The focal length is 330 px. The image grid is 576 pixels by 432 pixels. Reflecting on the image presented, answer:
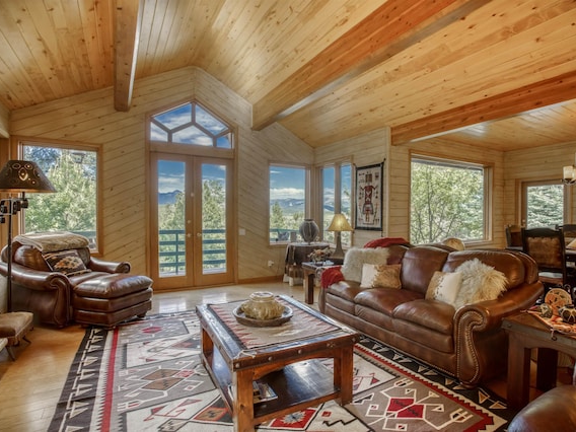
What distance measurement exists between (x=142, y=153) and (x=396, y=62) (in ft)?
13.4

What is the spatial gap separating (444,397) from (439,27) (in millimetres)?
2831

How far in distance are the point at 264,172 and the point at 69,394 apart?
4.60m

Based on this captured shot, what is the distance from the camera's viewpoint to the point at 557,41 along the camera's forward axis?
3.00 meters

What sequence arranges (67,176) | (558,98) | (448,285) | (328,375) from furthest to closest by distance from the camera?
(67,176) → (558,98) → (448,285) → (328,375)

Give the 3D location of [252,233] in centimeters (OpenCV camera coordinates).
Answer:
(-68, 34, 623)

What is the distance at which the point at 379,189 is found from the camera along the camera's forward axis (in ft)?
17.5

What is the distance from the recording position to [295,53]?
13.9 ft

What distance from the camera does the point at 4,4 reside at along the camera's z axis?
8.93 ft

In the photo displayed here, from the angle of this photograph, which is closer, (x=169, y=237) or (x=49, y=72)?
(x=49, y=72)

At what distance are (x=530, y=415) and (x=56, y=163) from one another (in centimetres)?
600

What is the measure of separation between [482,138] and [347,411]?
5862 millimetres

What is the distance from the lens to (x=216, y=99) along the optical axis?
19.6 feet

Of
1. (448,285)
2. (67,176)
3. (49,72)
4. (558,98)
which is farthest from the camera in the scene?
(67,176)

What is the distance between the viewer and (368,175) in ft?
18.2

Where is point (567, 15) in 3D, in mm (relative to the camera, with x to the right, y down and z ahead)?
(2419, -1734, 2723)

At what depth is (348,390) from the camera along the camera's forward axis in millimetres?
2210

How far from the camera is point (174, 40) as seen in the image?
4.57 meters

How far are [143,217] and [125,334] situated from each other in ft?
7.43

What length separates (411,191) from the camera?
5.88 meters

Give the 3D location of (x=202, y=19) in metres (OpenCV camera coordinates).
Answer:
(-1.09, -2.50, 4.21)

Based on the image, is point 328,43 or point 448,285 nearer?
point 448,285

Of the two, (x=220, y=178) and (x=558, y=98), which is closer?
(x=558, y=98)
